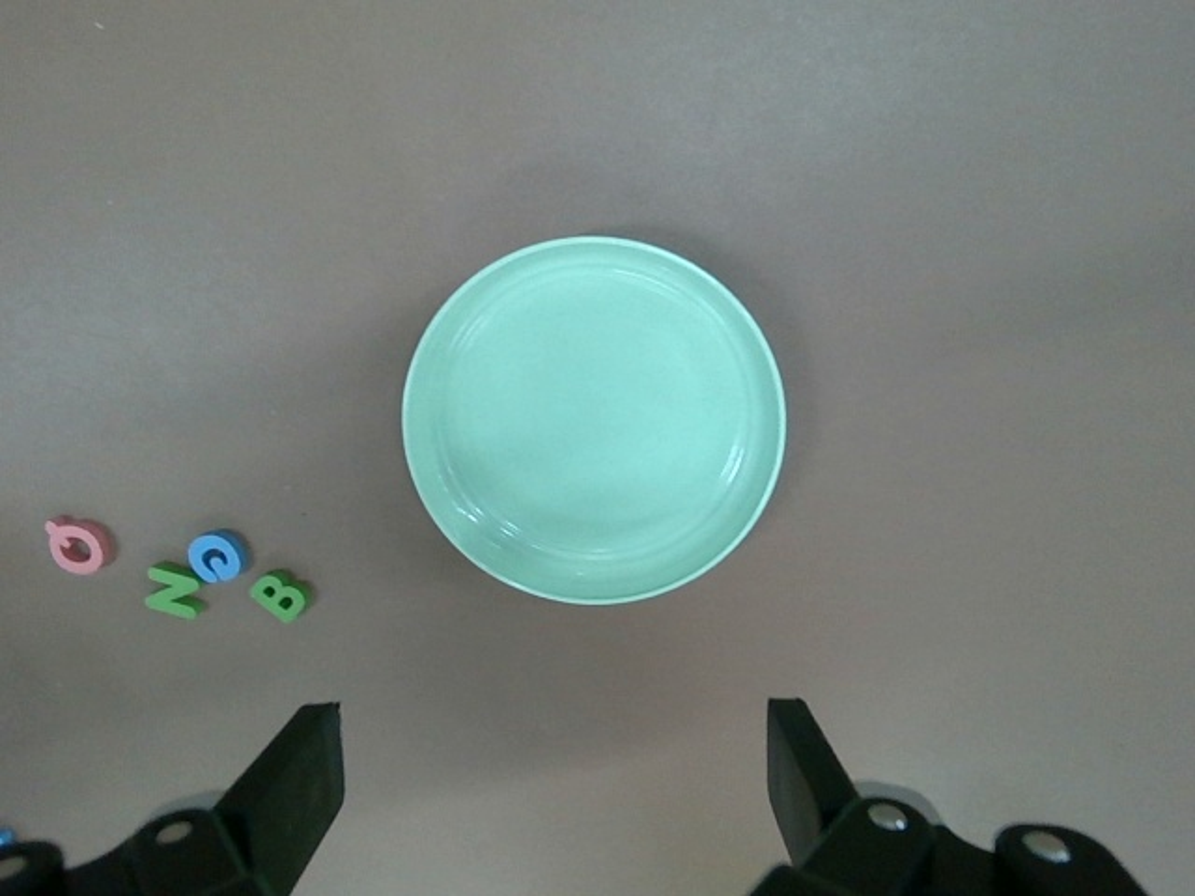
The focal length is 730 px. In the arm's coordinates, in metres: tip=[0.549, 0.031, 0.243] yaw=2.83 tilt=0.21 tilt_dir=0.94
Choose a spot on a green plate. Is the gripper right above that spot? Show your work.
Green plate: pixel (594, 396)
Spot straight below the gripper: (606, 422)
Gap right in the image: about -0.006 m
Gap up in the image: about 0.014 m
Image right, in the arm's axes = (cos(yaw), sin(yaw)) = (cos(2.83), sin(2.83)) = (-0.952, 0.307)
Image up, in the arm's axes = (-sin(yaw), cos(yaw)) = (-0.307, -0.952)
Move = gap right * image right + gap up * image up = -0.006 * (-0.952, 0.307) + 0.014 * (-0.307, -0.952) = (0.001, -0.015) m
Target = tip + move = (0.549, 0.031) + (0.001, -0.015) = (0.550, 0.016) m
Length of the move = sqrt(0.001^2 + (-0.015)^2) = 0.015 m
Lined up (within 0.02 m)? 0.015 < 0.02, so yes
